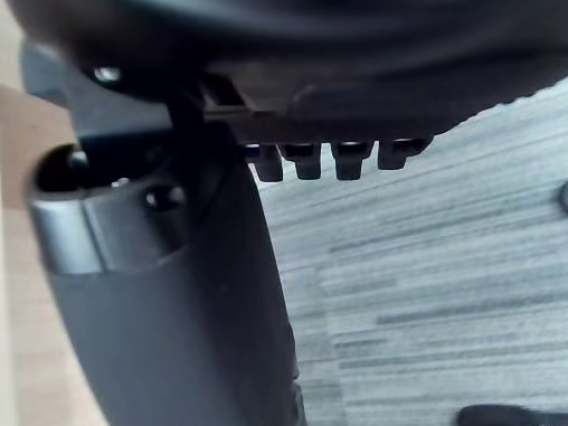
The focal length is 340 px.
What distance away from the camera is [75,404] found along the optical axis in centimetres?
65.8

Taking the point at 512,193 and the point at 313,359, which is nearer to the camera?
the point at 512,193

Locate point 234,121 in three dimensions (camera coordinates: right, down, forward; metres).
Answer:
(-0.010, -0.018, 0.069)

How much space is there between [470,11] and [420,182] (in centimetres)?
59.3

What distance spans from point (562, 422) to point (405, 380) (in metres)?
0.23

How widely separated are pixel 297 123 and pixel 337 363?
0.63m

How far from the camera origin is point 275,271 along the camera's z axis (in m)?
0.09

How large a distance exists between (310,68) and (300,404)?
97 millimetres

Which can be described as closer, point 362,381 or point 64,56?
point 64,56

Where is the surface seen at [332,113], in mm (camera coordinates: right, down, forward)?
(9, -19, 65)

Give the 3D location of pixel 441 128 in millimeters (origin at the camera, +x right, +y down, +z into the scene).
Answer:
(35, -19, 73)

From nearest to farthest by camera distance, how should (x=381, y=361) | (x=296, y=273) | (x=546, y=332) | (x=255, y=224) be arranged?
(x=255, y=224), (x=546, y=332), (x=381, y=361), (x=296, y=273)

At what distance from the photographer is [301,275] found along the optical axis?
67.1 cm

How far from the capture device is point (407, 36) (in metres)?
0.04

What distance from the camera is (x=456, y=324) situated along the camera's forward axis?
536 millimetres

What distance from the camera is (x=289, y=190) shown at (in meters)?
0.71

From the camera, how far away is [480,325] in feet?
1.71

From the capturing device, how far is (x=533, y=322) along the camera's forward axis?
19.26 inches

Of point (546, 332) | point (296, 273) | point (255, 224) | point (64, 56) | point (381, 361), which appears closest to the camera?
point (64, 56)

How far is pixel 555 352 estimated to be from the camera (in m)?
0.47

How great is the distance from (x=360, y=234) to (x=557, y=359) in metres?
0.36

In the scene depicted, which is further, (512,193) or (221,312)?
(512,193)

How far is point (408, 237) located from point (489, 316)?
0.18m
